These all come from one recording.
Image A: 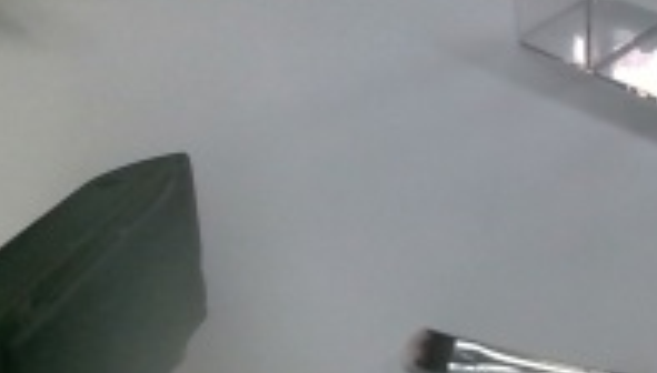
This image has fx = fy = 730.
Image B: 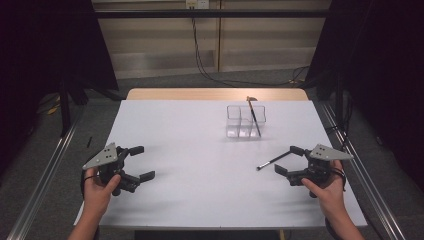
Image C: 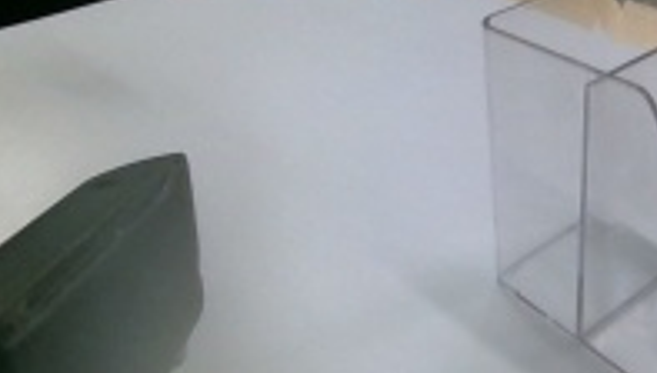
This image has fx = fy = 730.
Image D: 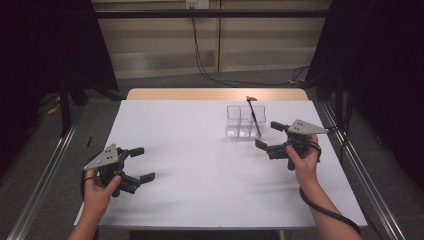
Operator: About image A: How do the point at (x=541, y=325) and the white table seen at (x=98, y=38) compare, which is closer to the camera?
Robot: The point at (x=541, y=325).
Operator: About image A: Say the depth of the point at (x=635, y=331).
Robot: About 17.9 cm.
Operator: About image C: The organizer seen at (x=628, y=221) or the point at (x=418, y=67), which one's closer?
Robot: The organizer seen at (x=628, y=221).
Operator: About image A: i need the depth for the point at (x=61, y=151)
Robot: About 30.5 cm.
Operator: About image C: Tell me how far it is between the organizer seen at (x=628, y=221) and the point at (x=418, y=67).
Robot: About 24.0 cm.
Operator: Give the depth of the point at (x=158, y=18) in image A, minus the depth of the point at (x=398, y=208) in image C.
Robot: 8.3 cm.
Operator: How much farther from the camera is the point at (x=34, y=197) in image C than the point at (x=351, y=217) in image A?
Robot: 11.4 cm.
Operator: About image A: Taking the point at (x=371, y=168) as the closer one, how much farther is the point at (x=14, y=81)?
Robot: About 10.4 cm.
